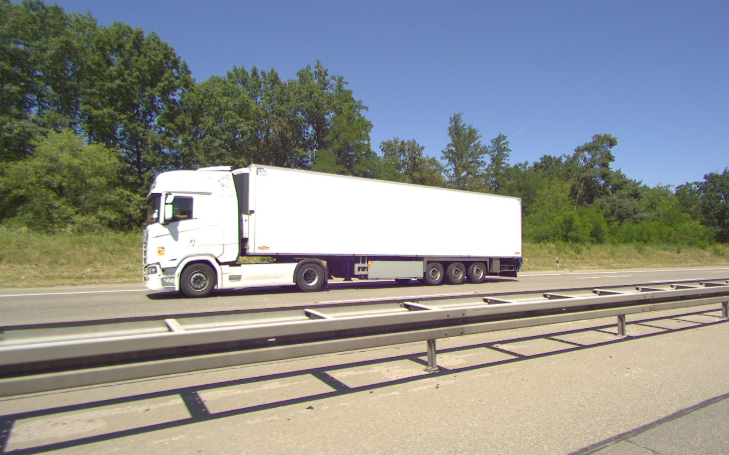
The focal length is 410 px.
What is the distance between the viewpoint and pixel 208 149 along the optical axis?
39.3 metres

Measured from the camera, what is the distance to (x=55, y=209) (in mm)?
28692

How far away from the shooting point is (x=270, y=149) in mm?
39738

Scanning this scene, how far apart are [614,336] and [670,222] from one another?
72752 mm

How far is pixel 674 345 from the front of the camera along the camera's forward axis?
608 centimetres

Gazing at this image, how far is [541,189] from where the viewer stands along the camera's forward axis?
50.9m

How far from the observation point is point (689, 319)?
26.4 feet

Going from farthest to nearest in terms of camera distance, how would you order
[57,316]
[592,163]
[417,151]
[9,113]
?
1. [417,151]
2. [592,163]
3. [9,113]
4. [57,316]

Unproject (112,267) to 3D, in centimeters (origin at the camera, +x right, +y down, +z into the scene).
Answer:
(-1228, 189, 1994)

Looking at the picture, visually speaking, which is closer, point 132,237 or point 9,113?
point 132,237

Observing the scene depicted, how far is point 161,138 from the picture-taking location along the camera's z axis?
32986 millimetres

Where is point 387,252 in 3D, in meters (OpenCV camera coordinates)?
(0.93, 0.98, 16.42)

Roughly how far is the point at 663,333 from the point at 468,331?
14.6 ft

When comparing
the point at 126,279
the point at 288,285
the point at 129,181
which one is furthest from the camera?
the point at 129,181

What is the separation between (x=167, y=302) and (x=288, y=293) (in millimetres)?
3471

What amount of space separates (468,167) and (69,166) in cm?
4149

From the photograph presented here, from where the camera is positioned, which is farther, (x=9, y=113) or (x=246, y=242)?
(x=9, y=113)

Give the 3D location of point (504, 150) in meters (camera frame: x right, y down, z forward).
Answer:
(18.73, -9.91, 55.77)

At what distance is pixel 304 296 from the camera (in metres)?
11.9

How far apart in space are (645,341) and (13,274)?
22.5 meters

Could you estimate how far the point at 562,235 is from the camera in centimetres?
4718

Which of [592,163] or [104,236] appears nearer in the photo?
[104,236]

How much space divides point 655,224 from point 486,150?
2949cm
